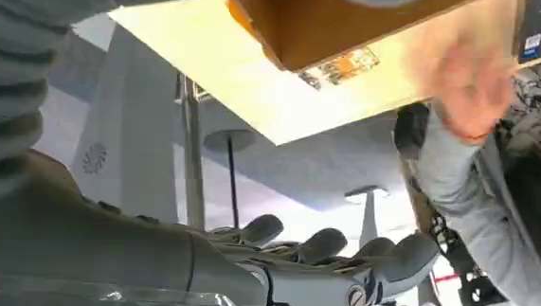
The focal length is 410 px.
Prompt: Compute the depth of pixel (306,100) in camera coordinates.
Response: Approximately 20.6 inches

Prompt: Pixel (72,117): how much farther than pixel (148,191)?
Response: Approximately 31.6 inches

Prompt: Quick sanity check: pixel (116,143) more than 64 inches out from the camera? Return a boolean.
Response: False

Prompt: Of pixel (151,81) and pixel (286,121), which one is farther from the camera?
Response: Pixel (151,81)

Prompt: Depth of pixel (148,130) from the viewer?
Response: Approximately 48.6 inches

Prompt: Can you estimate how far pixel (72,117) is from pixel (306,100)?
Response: Approximately 68.0 inches

